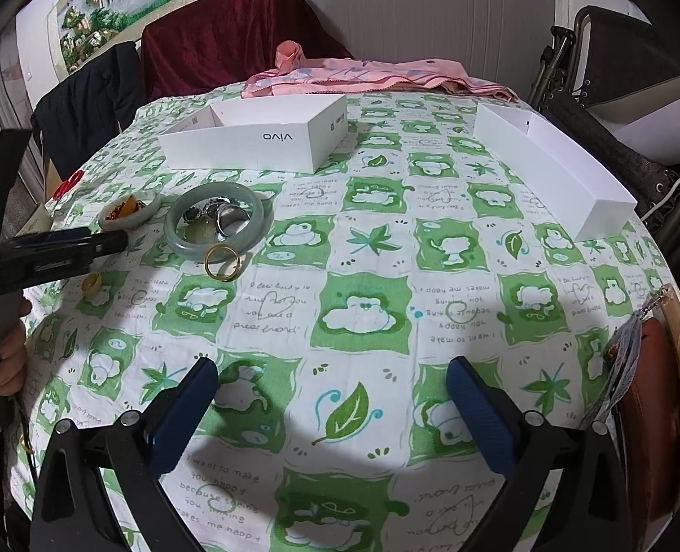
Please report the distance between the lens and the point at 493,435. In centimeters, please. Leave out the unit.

6.5

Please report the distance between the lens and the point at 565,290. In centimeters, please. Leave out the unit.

12.9

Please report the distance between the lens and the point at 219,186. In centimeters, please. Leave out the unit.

18.6

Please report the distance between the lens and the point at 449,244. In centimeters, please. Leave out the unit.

15.6

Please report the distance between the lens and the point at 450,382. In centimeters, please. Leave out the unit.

10.2

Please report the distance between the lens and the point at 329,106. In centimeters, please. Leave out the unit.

20.7

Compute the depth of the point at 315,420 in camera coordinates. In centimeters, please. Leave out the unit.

10.0

